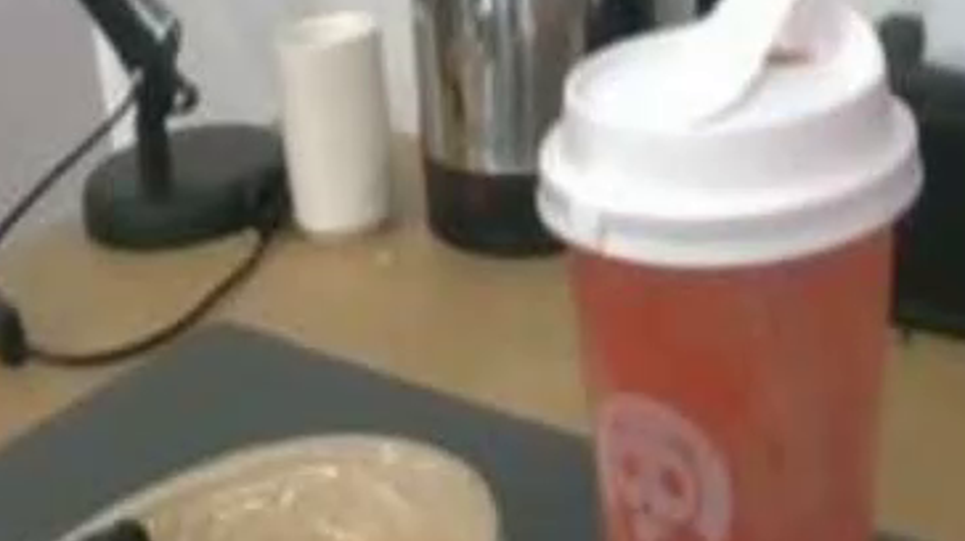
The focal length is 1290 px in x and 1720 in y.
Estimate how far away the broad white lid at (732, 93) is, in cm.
28.8
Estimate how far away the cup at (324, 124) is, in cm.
81.5
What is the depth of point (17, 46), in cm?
121.4
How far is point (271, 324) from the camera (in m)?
0.74
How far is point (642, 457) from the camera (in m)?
0.30
